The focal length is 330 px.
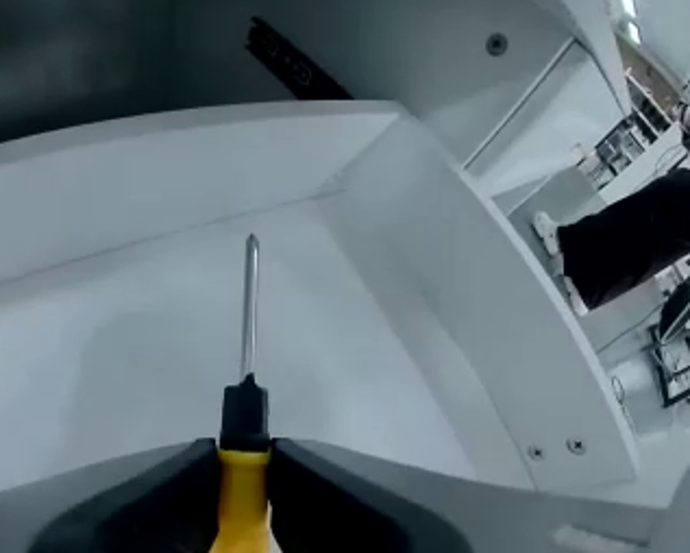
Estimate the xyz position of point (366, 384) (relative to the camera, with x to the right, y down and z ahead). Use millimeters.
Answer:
(15, 67, 205)

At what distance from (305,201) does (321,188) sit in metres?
0.016

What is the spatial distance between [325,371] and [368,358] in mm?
33

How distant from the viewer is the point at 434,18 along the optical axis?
0.685 feet

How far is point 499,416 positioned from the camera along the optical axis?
9.55 inches

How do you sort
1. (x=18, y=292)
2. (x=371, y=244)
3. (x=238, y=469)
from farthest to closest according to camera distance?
(x=371, y=244)
(x=18, y=292)
(x=238, y=469)

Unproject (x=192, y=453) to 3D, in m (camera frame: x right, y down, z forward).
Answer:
(-0.039, 0.050, 0.076)

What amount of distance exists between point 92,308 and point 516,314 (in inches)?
10.29

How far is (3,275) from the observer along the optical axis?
112 mm

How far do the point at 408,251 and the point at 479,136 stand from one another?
98mm

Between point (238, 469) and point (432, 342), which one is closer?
point (238, 469)

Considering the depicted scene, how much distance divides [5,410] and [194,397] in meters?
0.101

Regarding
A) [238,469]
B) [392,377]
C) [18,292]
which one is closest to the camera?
[238,469]

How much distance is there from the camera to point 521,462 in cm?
23.4

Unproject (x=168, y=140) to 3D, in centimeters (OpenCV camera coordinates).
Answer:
(-7.7, -6.5, 12.9)

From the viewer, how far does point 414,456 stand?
198 mm

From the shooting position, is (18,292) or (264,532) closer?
(264,532)

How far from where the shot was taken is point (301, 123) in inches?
7.04

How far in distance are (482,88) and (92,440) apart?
1.005 ft

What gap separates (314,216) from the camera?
25.1cm

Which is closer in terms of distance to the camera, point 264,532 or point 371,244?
point 264,532

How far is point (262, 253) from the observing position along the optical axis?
21.3cm

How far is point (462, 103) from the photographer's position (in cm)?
21.9
